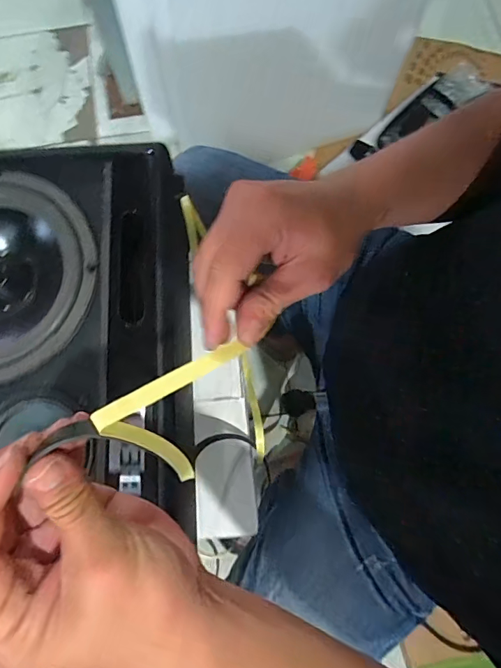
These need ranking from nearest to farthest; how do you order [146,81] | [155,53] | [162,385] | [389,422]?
[162,385] → [389,422] → [155,53] → [146,81]

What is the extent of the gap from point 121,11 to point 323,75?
0.448m

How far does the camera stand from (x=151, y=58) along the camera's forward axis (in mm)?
839

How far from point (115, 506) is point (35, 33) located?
4.683 ft

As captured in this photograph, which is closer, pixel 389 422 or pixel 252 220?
pixel 252 220

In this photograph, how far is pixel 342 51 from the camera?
0.833 m

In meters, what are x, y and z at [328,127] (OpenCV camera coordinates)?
(0.210, -0.557, 1.109)

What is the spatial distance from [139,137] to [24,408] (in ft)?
3.187

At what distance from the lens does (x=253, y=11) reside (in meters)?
0.734

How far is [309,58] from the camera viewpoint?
0.838 meters

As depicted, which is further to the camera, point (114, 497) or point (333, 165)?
point (333, 165)

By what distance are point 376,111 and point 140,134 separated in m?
0.635

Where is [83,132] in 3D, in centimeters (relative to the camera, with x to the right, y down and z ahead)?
(-48.5, -58.7, 113.8)

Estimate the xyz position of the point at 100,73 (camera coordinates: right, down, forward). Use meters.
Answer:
(-0.440, -0.771, 1.137)

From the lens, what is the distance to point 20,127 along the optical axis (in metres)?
1.119

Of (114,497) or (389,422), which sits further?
(389,422)

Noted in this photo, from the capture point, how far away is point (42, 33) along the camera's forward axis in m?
1.114

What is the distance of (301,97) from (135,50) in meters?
0.399

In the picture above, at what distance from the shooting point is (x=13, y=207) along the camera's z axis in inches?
15.20

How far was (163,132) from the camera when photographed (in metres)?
1.081

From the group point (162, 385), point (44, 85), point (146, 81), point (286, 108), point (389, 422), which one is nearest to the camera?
point (162, 385)

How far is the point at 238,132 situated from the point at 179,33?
34.8cm

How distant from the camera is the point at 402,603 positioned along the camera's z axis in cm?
53.5
